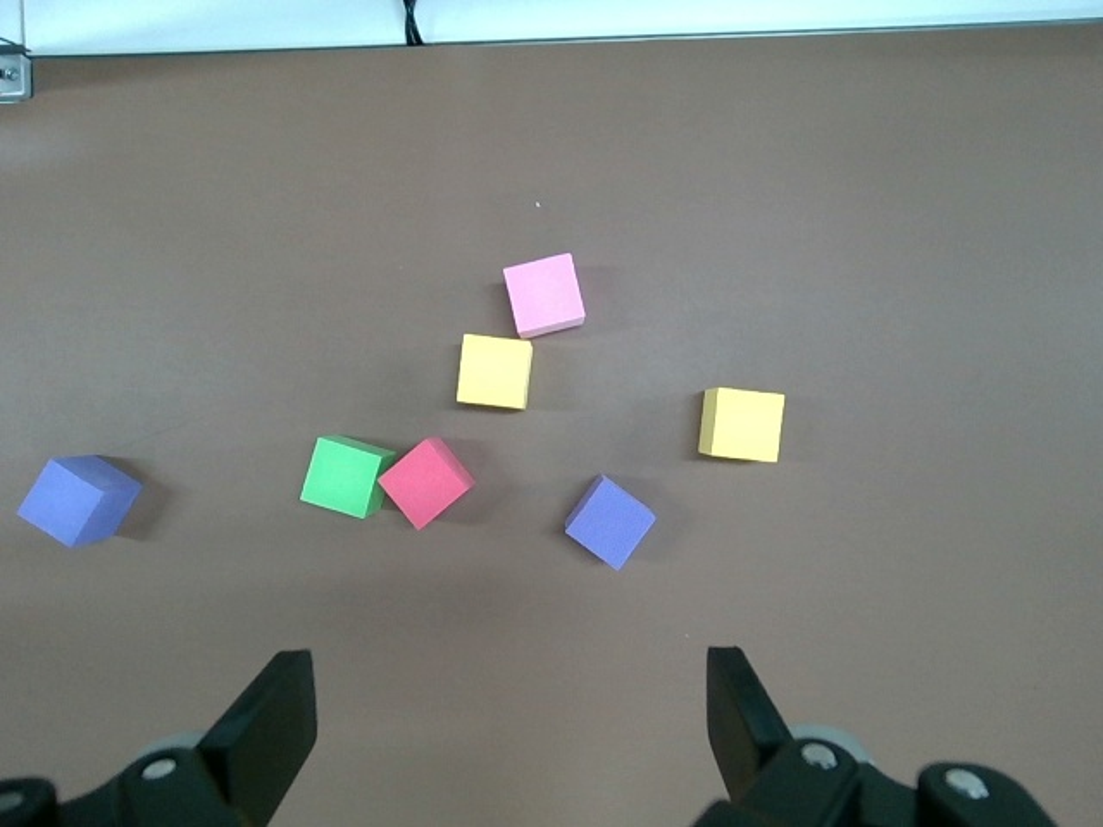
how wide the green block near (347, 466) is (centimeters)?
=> 6.5 cm.
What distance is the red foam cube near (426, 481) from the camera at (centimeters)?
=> 60.5 cm.
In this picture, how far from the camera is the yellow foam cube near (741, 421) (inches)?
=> 23.5 in.
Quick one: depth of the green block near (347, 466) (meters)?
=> 0.599 m.
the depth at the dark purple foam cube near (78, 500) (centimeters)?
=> 60.6 cm.
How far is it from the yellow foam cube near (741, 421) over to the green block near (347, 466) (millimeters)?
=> 356 mm.
